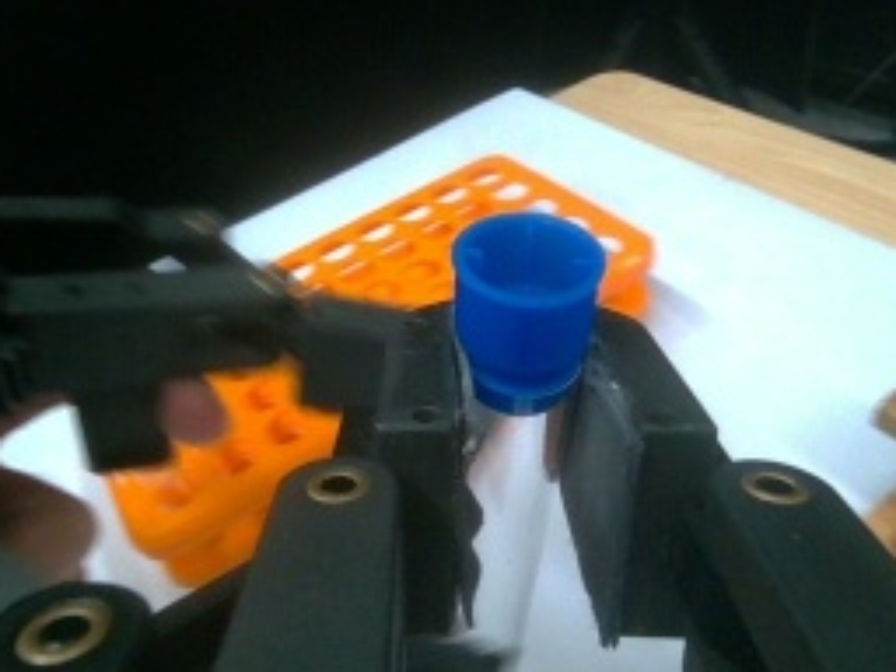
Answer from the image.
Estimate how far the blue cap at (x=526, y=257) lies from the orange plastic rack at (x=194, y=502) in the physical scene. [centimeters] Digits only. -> 23.0
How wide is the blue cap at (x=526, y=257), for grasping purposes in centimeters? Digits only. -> 1.2
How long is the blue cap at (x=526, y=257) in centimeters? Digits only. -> 2.0
